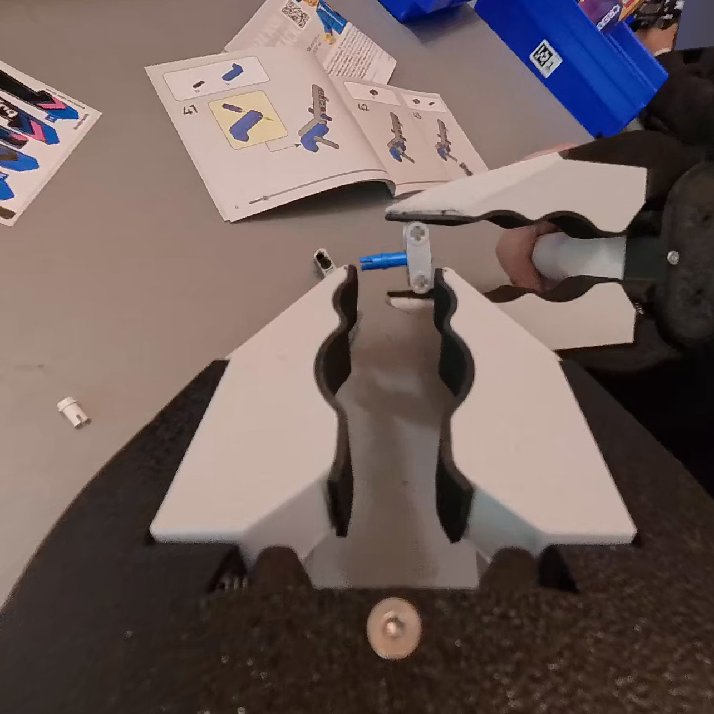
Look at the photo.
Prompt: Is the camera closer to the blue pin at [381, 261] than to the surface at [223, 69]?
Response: Yes

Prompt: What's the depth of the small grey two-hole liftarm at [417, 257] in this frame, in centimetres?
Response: 13.7 centimetres

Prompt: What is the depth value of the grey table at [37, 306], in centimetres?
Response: 18.0 centimetres

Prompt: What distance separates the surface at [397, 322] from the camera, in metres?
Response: 0.261 metres

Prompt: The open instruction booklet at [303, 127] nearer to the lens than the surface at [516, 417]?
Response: No

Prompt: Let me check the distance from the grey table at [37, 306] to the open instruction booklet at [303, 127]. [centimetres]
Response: 16.5 centimetres

